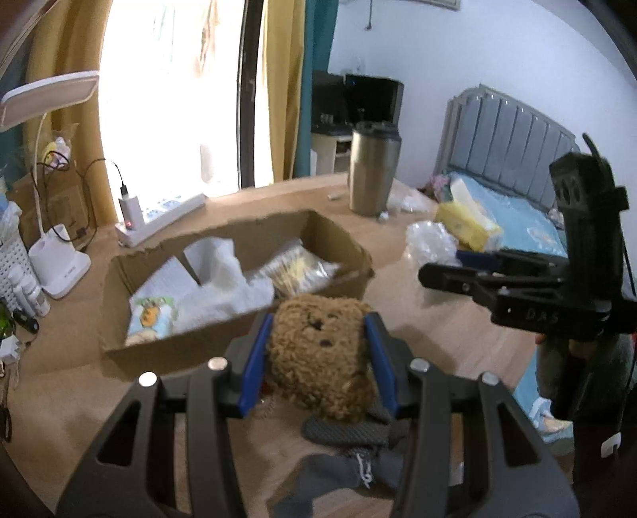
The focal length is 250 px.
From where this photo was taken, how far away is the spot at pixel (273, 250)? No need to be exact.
31 centimetres.
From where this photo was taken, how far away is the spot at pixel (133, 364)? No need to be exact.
15 centimetres.
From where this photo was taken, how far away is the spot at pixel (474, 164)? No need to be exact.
168 centimetres.
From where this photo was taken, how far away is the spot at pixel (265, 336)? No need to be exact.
10 centimetres.
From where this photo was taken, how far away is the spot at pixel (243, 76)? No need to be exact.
92 centimetres.
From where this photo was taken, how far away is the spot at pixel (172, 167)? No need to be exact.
170 centimetres.
